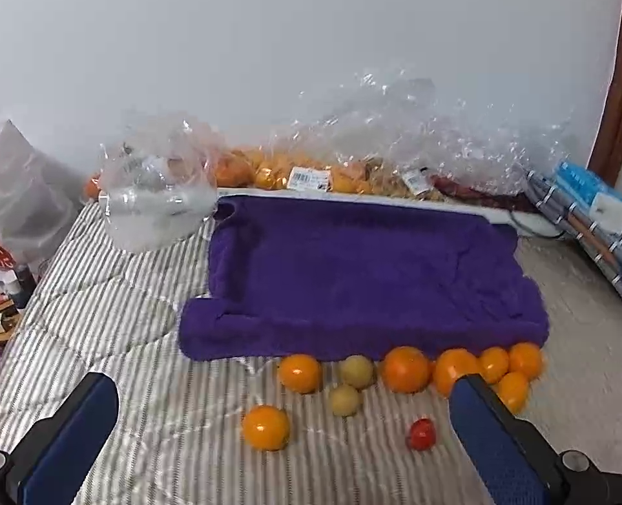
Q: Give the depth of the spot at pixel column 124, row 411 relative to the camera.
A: 27.6 centimeters
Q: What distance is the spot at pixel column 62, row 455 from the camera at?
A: 6.8 centimeters
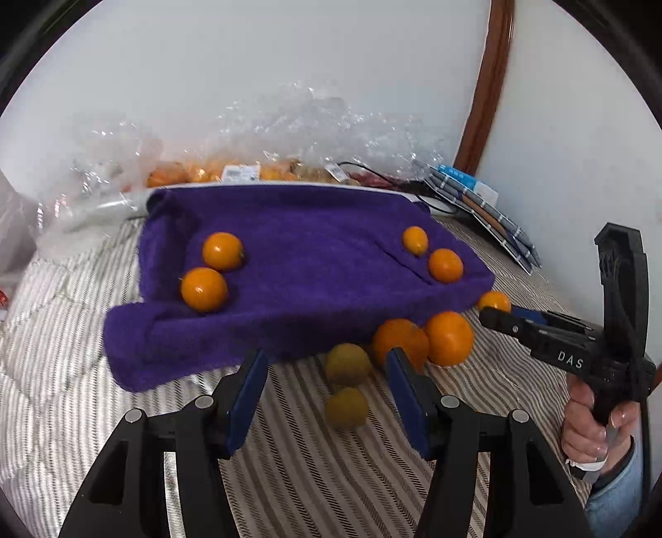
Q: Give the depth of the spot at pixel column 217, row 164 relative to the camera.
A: 33.4 centimeters
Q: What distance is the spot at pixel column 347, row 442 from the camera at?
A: 12.8 centimeters
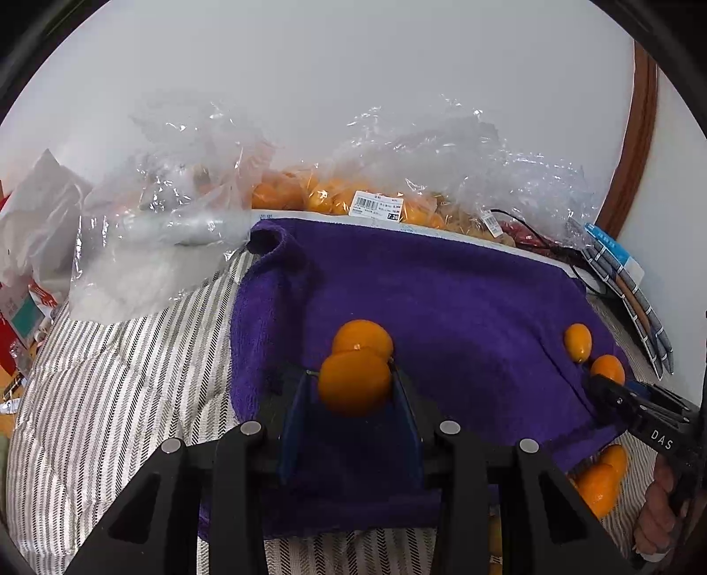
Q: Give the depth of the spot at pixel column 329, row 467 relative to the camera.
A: 11.5 centimeters
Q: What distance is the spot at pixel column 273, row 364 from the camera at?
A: 12.7 centimeters
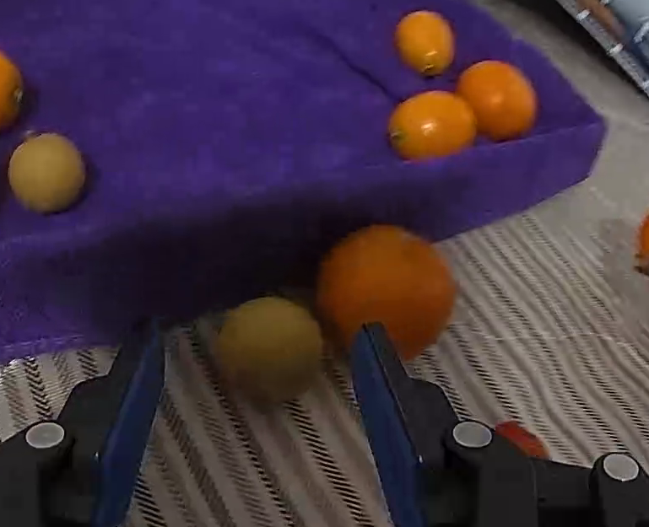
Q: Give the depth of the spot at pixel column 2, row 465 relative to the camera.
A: 6.4 centimeters
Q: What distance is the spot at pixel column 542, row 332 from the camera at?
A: 18.4 centimeters
